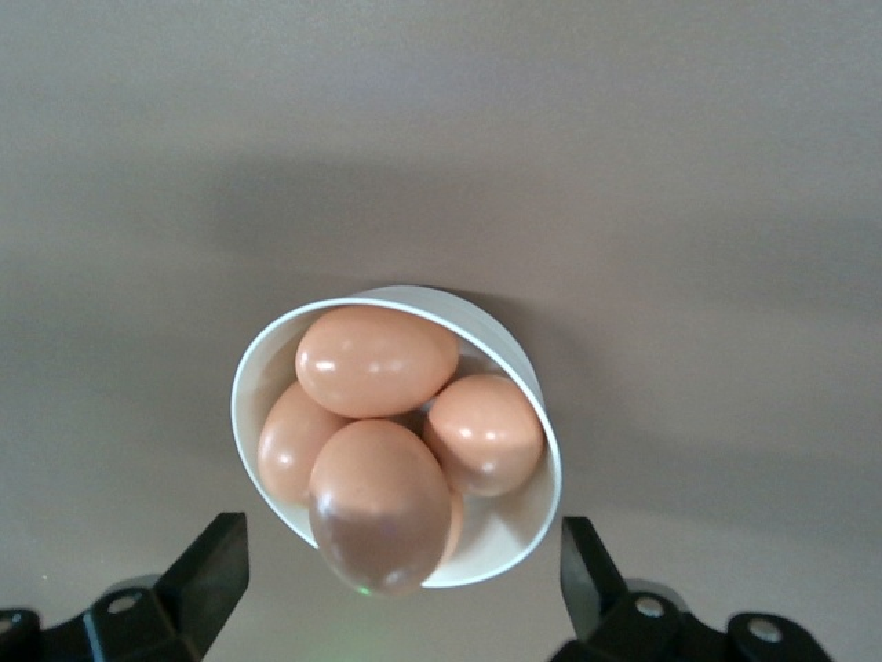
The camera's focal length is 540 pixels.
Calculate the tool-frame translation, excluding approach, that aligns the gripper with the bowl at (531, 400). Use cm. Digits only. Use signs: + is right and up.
[3.8, 3.9]

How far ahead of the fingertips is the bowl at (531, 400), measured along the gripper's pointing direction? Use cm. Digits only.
0.5

